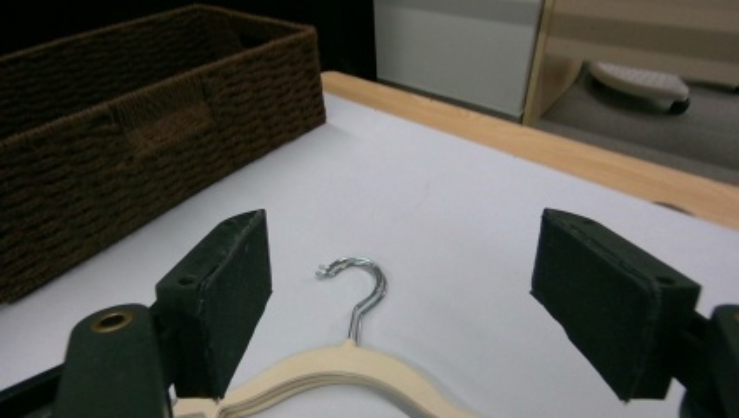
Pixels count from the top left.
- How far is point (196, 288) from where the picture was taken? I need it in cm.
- 6.5 centimeters
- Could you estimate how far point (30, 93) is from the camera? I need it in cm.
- 45.2 centimeters
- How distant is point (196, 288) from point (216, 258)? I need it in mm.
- 10 millimeters
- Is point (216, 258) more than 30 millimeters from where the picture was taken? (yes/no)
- Yes
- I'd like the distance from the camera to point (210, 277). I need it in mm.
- 68 millimeters
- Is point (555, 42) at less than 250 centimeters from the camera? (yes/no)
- Yes
